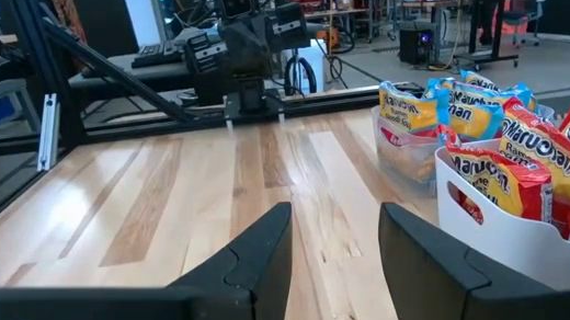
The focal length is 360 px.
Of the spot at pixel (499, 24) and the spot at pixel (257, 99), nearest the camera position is the spot at pixel (257, 99).
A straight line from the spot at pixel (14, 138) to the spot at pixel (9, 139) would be 0.01 m long.
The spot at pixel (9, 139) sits 0.76 m from the camera.
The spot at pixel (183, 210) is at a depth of 0.42 m.
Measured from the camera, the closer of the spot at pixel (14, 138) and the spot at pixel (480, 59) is the spot at pixel (14, 138).
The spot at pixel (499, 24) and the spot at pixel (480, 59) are 0.54 m apart.
